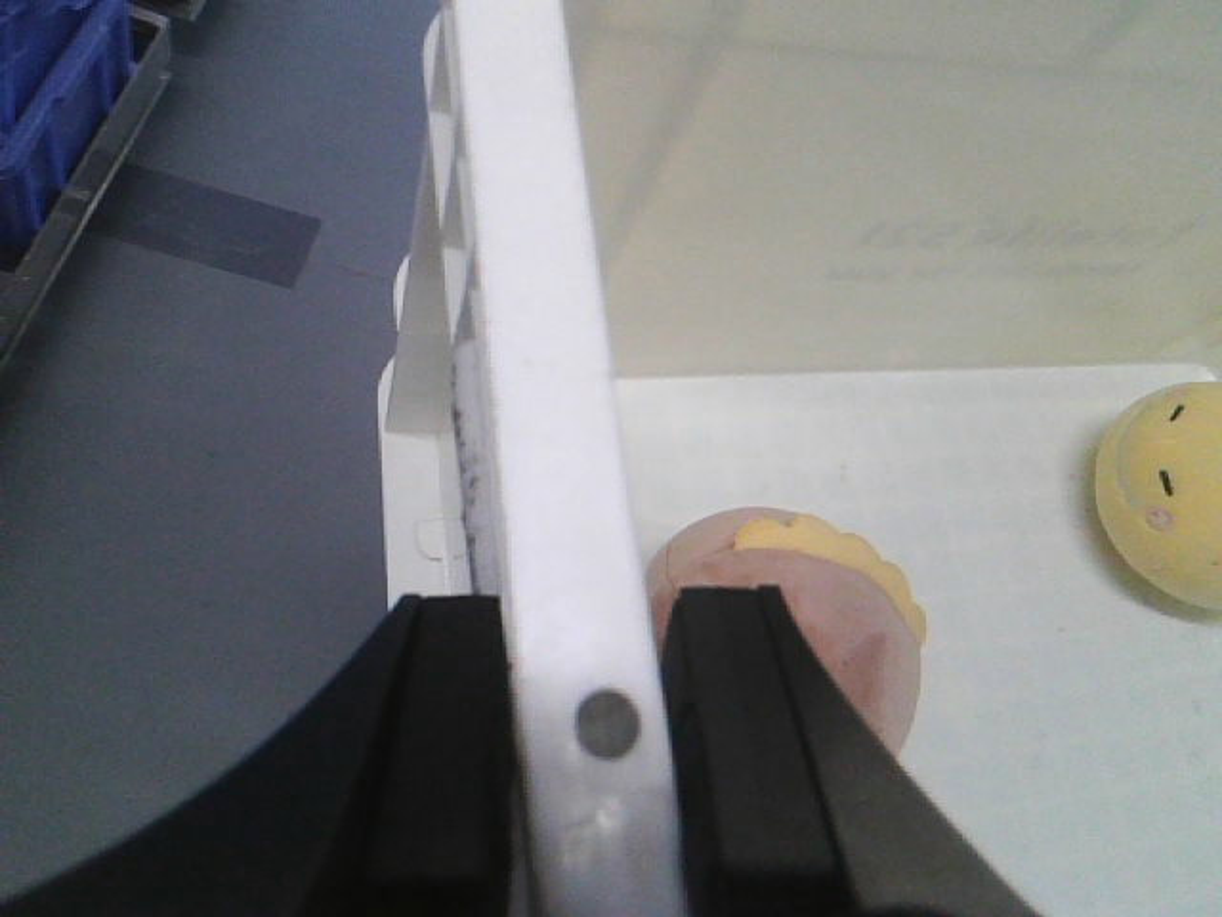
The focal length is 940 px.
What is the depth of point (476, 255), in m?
0.113
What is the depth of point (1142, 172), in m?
0.281
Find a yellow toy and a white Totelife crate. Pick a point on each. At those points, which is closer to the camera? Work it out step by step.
Yellow toy: pixel (1159, 453), depth ≈ 34.0 cm
White Totelife crate: pixel (909, 234), depth ≈ 29.4 cm
Depths: 29.4 < 34.0
Closer to the camera: white Totelife crate
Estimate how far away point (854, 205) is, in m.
0.276
